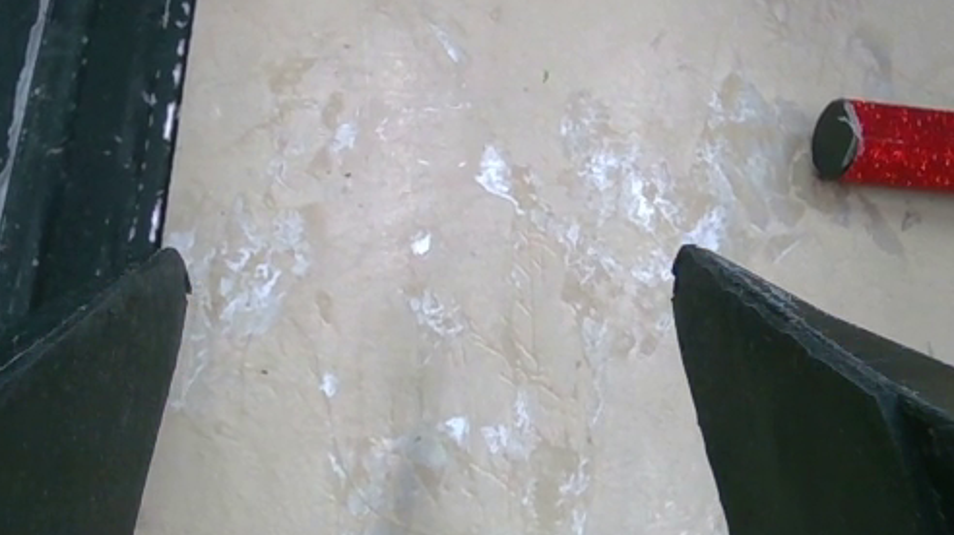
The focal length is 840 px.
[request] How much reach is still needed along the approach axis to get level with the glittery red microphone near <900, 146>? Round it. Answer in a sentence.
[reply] Measured along the approach axis, the fingertips are short of the glittery red microphone near <900, 146> by 7in.
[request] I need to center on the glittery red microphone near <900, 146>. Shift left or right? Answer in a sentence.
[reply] Horizontally, the glittery red microphone near <900, 146> is offset from the gripper to the right.
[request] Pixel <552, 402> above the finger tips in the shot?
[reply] No.
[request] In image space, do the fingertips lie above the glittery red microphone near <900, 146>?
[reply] No.
